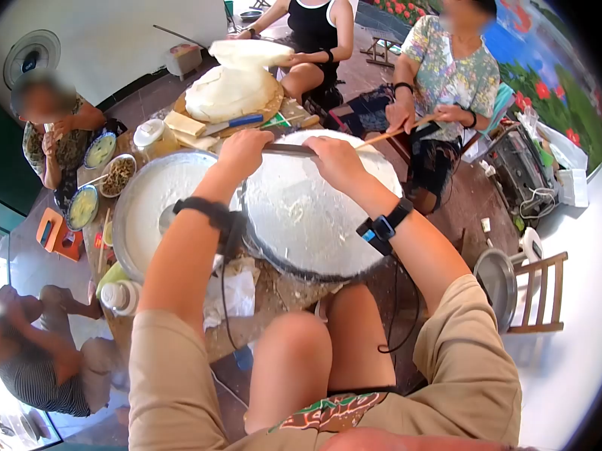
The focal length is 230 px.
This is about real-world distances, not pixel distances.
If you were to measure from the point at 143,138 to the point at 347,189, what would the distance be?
0.572 meters

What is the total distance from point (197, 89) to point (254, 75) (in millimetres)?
235

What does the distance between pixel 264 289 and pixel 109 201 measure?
0.640 metres

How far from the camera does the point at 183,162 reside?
1.906 ft

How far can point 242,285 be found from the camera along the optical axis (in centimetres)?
52.2

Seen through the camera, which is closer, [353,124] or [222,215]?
[222,215]

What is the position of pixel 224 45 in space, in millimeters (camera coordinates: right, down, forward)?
(-290, -742, 695)

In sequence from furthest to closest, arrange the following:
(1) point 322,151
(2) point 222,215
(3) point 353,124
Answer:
(3) point 353,124, (1) point 322,151, (2) point 222,215

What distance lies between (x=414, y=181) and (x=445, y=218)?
1.903 feet

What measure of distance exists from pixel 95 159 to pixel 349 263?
3.133 ft

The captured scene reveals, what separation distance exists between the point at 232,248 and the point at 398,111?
1.767ft

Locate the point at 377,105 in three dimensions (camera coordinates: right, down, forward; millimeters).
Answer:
(305, -462, 777)

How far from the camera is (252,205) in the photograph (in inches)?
19.05

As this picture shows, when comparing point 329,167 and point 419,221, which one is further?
point 329,167

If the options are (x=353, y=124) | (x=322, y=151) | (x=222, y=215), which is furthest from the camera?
(x=353, y=124)

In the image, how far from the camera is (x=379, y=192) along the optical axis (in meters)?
0.345

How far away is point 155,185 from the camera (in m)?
0.560

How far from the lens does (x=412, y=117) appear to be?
0.533 metres

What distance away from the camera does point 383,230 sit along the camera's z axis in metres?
0.334

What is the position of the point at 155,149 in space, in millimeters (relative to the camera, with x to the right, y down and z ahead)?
(-420, -230, 553)

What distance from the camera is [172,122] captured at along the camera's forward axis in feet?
2.229

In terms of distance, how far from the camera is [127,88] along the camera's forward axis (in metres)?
1.379
